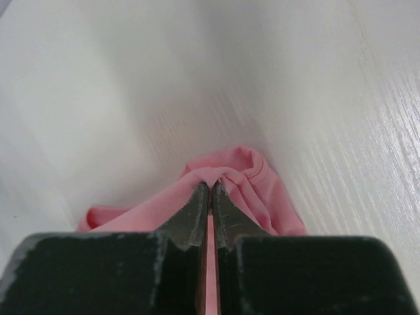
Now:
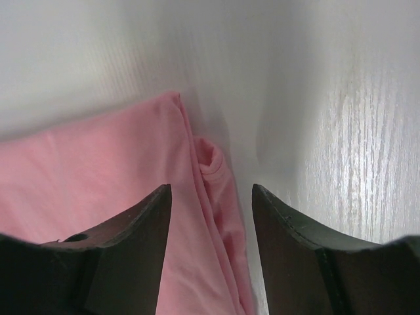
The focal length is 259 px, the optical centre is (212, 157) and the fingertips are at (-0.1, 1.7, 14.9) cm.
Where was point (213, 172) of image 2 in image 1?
[257, 173]
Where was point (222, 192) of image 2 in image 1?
[272, 193]
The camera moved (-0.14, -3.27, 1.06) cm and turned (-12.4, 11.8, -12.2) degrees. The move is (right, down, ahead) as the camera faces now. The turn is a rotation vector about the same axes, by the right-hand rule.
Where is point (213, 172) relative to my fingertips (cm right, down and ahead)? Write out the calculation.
In image 1: (257, 173)
Lens distortion: small
With the camera's turn undone = (257, 173) rotated by (12.4, -11.8, 12.2) degrees = (205, 120)
Shift in y = 120 − 172 = -52 px
Pixels from centre = 120 − 157 = -37 px
Depth = (focal length × move down − pixels from centre × move ahead) ÷ shift = (259 × (-3.27) − (-37) × 1.06) ÷ (-52) = (-846.93 − (-39.22)) ÷ (-52) = -807.71 ÷ (-52) = 15.5 cm
Right of the camera = (x − centre x) × depth ÷ focal length = (213 − 212) × 15.5 ÷ 259 = 0.1 cm
Down from the camera = (y − centre y) × depth ÷ focal length = (172 − 157) × 15.5 ÷ 259 = 0.9 cm
Offset = (right, down, depth) − fingertips = (0.1, 0.9, 15.5) − (-0.1, 1.7, 14.9) = (0.2, -0.8, 0.6) cm
Between the fingers? maybe
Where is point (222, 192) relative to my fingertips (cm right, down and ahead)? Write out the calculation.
In image 1: (272, 193)
Lens distortion: small
With the camera's turn undone = (272, 193) rotated by (12.4, -11.8, 12.2) degrees = (215, 143)
Shift in y = 143 − 192 = -49 px
Pixels from centre = 143 − 157 = -14 px
Depth = (focal length × move down − pixels from centre × move ahead) ÷ shift = (259 × (-3.27) − (-14) × 1.06) ÷ (-49) = (-846.93 − (-14.84)) ÷ (-49) = -832.09 ÷ (-49) = 17.0 cm
Right of the camera = (x − centre x) × depth ÷ focal length = (222 − 212) × 17.0 ÷ 259 = 0.7 cm
Down from the camera = (y − centre y) × depth ÷ focal length = (192 − 157) × 17.0 ÷ 259 = 2.3 cm
Offset = (right, down, depth) − fingertips = (0.7, 2.3, 17.0) − (-0.1, 1.7, 14.9) = (0.8, 0.6, 2.1) cm
Between the fingers? no
